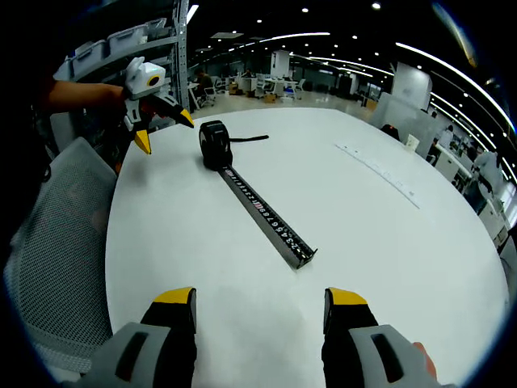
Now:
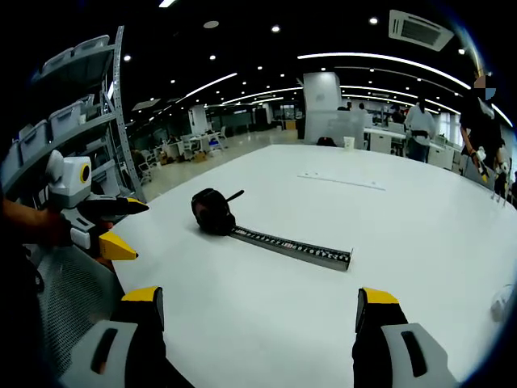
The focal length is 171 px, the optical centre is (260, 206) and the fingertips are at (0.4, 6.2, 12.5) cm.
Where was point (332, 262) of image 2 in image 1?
[288, 249]
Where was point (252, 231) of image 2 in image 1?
[239, 176]
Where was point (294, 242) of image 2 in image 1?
[266, 204]
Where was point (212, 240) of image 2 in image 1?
[202, 170]
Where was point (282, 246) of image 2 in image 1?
[251, 203]
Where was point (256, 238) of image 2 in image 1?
[237, 184]
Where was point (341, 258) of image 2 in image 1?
[298, 251]
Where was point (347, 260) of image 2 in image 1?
[303, 259]
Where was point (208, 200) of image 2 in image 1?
[208, 130]
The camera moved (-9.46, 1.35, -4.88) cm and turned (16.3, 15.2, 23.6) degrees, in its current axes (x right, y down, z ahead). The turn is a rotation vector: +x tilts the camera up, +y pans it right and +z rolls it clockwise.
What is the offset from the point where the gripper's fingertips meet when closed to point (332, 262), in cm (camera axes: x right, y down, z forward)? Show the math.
In image 1: (288, 249)
Lens distortion: too large to triangulate
Estimated depth: about 22.3 cm
Right of the camera: about 10.3 cm
Down from the camera: about 8.0 cm
Offset = (right, down, depth) - fingertips = (10.3, 8.0, 22.3) - (0.4, 6.2, 12.5) = (9.9, 1.8, 9.8) cm
Is that point where the fingertips would close? no
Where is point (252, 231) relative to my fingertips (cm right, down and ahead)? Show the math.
In image 1: (239, 176)
Lens distortion: small
With the camera's turn undone = (239, 176) rotated by (-16.3, -15.2, -23.6) degrees = (190, 245)
Parallax in x = 190 - 252 = -62 px
Pixels from centre = 190 - 260 = -70 px
Depth = (focal length * move right - pixels from centre * move ahead) / parallax = (171 * (-9.46) - (-70) * (-4.88)) / (-62) = (-1617.66 - 341.6) / (-62) = -1959.26 / (-62) = 31.6 cm
Right of the camera = (x - centre x) * depth / focal length = (252 - 260) * 31.6 / 171 = -1.5 cm
Down from the camera = (y - centre y) * depth / focal length = (231 - 206) * 31.6 / 171 = 4.6 cm
Offset = (right, down, depth) - fingertips = (-1.5, 4.6, 31.6) - (0.4, 6.2, 12.5) = (-1.9, -1.6, 19.1) cm
Is that point where the fingertips would close? no
